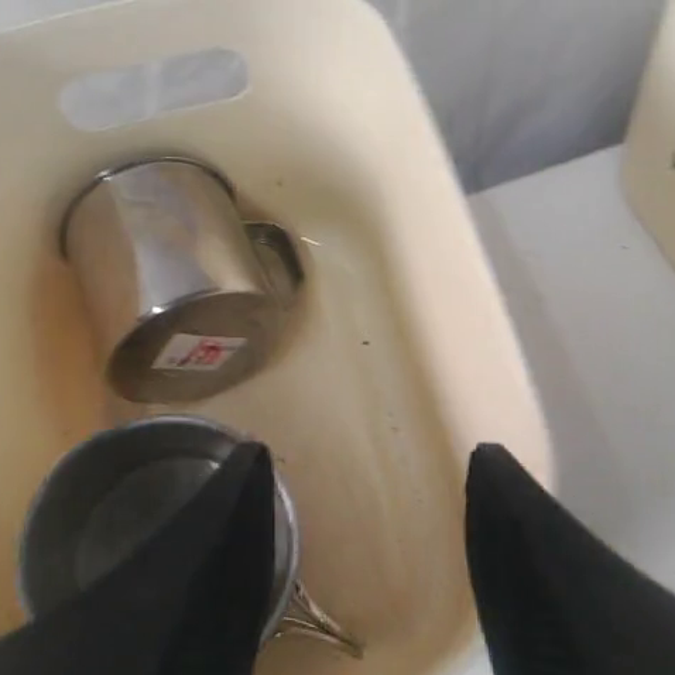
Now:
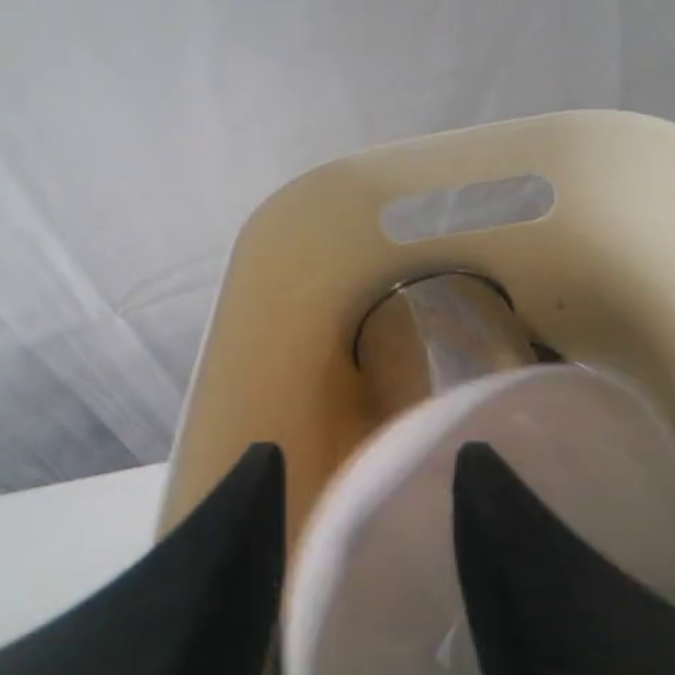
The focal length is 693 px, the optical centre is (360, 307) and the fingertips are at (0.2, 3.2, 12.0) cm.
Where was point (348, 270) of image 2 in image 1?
[37, 164]
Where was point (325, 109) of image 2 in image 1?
out of view
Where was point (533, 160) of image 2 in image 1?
[218, 34]
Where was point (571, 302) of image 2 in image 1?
[288, 180]
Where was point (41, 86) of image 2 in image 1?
out of view
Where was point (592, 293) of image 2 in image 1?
[305, 170]
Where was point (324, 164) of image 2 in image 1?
out of view
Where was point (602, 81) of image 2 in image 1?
out of view
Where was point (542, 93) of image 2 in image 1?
out of view
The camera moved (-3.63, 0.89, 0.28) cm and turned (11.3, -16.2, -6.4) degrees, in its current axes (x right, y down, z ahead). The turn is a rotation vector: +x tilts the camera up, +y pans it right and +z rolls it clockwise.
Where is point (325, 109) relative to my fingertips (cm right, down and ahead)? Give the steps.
In image 1: out of view, so can't triangulate
Estimated depth ≈ 31.2 cm
Right of the camera = (x - centre x) * depth / focal length = (325 - 360) * 31.2 / 693 = -1.6 cm
Down from the camera = (y - centre y) * depth / focal length = (109 - 307) * 31.2 / 693 = -8.9 cm
Offset = (right, down, depth) - fingertips = (-1.6, -8.9, 31.2) - (0.2, 3.2, 12.0) = (-1.8, -12.1, 19.2) cm
Between the fingers? no
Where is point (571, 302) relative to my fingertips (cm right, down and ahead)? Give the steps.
In image 1: (288, 180)
Lens distortion: small
Without the rotation = (288, 180) rotated by (-11.3, 16.2, 6.4) degrees = (492, 322)
Shift in x = 492 - 571 = -79 px
Pixels from centre = 492 - 360 = 132 px
Depth = (focal length * move right - pixels from centre * move ahead) / shift = (693 * (-3.63) - 132 * 0.28) / (-79) = (-2515.59 - 36.96) / (-79) = -2552.55 / (-79) = 32.3 cm
Right of the camera = (x - centre x) * depth / focal length = (571 - 360) * 32.3 / 693 = 9.8 cm
Down from the camera = (y - centre y) * depth / focal length = (302 - 307) * 32.3 / 693 = -0.2 cm
Offset = (right, down, depth) - fingertips = (9.8, -0.2, 32.3) - (0.2, 3.2, 12.0) = (9.6, -3.4, 20.3) cm
Between the fingers? no
